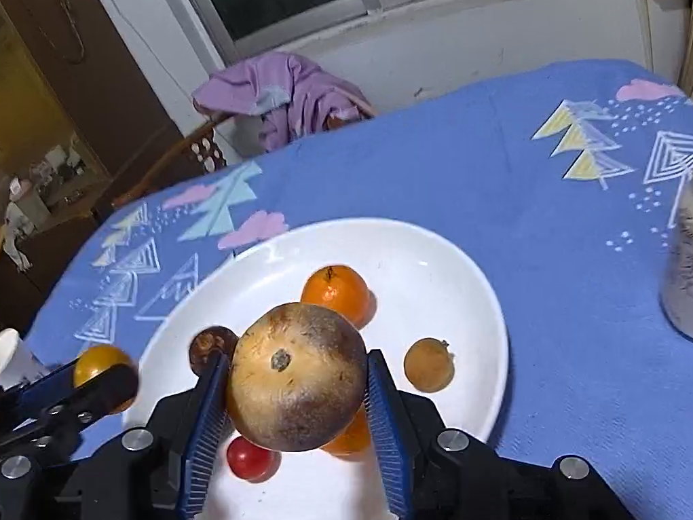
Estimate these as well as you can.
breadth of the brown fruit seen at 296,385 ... 4 cm
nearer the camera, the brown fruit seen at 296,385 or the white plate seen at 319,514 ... the brown fruit
